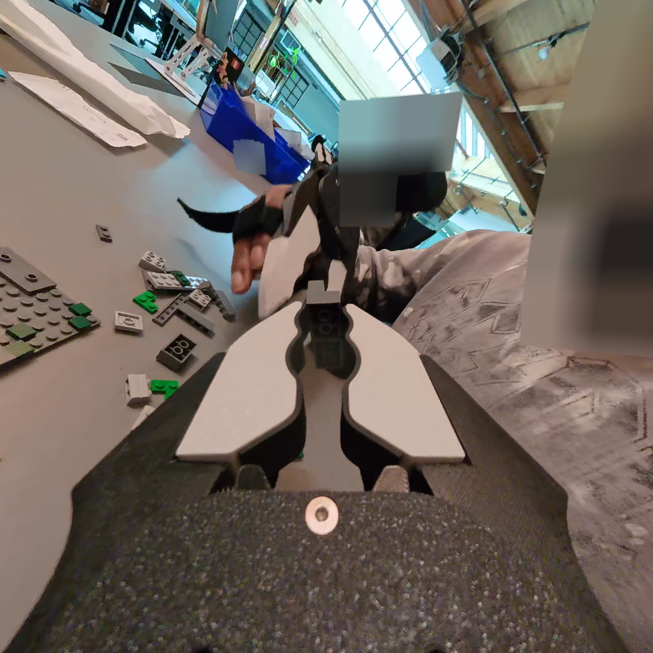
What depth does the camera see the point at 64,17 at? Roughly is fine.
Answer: Around 56 cm.
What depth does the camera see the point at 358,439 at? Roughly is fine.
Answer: Around 7 cm.
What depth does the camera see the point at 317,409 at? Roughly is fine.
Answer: Around 28 cm.
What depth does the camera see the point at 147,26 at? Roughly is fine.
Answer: Around 320 cm.
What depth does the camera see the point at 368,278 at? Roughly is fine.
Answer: Around 45 cm.
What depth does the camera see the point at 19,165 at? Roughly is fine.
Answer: Around 22 cm.
